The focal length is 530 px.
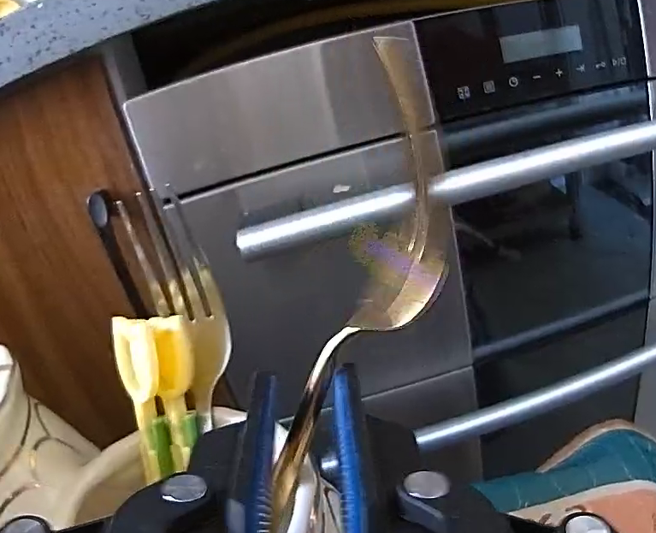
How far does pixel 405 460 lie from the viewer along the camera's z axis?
0.092m

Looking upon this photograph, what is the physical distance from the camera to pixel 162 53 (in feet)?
1.094

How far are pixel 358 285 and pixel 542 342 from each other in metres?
0.189

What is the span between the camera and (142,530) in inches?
2.67

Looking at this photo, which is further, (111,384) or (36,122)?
(111,384)

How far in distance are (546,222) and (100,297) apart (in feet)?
1.151

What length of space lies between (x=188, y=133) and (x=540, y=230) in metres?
0.275

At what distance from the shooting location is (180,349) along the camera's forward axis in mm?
144

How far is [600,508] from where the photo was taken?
201 millimetres

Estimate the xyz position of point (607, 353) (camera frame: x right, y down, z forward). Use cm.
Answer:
(27.8, 8.7, 46.7)

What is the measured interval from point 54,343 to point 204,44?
0.864 ft

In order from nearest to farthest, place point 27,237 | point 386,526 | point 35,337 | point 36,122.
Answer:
point 386,526 → point 36,122 → point 27,237 → point 35,337

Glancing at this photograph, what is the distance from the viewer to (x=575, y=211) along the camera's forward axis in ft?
1.285

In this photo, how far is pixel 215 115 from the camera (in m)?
0.329

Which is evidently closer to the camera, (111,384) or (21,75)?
(21,75)

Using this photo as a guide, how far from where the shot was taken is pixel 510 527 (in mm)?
72

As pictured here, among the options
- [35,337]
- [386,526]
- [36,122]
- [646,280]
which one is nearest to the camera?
[386,526]

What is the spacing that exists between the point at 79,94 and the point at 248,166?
0.126m

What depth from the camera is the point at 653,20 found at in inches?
12.95

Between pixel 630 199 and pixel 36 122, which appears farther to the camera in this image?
pixel 630 199

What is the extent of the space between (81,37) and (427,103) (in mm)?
228

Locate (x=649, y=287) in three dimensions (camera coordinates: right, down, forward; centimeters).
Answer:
(30.8, 2.1, 43.7)

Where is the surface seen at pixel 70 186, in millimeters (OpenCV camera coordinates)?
(-180, -55, 335)
